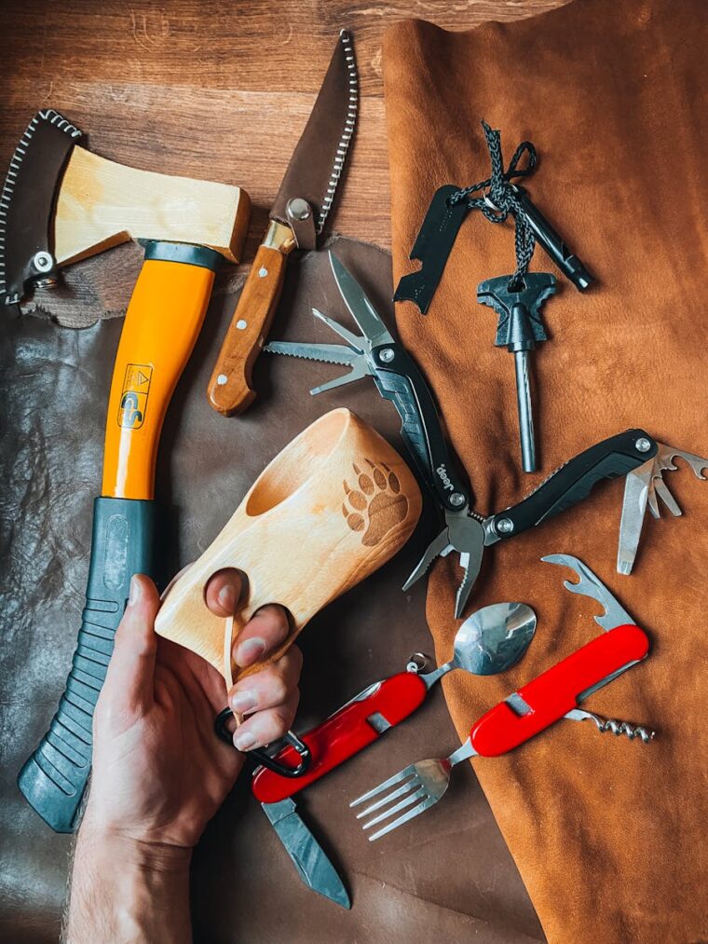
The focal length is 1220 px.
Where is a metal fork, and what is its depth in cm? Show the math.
Position in the image: (412, 790)
Edge pixels: (363, 824), (473, 747)
Size in the image = √((473 − 363)² + (824 − 747)²) = 134 px
Real size ≈ 7.2 cm
Depth = focal length × real size / size in the image = 1220 × 7.2 / 134 = 65.6 cm
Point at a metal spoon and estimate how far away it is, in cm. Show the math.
Position in the image: (489, 641)
Edge pixels: (425, 682), (534, 611)
Size in the image = √((534 − 425)² + (682 − 611)²) = 130 px
Real size ≈ 7.0 cm
Depth = focal length × real size / size in the image = 1220 × 7.0 / 130 = 65.7 cm
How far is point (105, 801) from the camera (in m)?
0.625
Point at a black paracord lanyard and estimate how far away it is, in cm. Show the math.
Position in the image: (505, 198)
Edge pixels: (483, 120), (518, 282)
Size in the image = √((518 − 483)² + (282 − 120)²) = 166 px
Real size ≈ 9.2 cm
Depth = focal length × real size / size in the image = 1220 × 9.2 / 166 = 67.6 cm
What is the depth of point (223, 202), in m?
0.675
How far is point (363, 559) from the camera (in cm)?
61.4
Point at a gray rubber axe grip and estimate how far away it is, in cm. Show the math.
Position in the image: (90, 660)
Edge pixels: (48, 824), (133, 499)
Size in the image = √((133 − 48)² + (824 − 499)²) = 336 px
Real size ≈ 18.2 cm
Depth = focal length × real size / size in the image = 1220 × 18.2 / 336 = 66.1 cm
